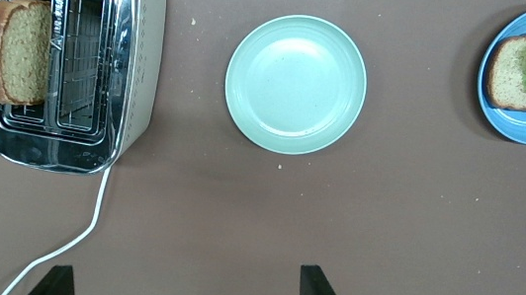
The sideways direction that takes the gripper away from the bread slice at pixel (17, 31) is right.
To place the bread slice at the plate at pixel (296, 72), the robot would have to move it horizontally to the right in the image.
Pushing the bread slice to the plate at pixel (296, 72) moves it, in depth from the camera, farther
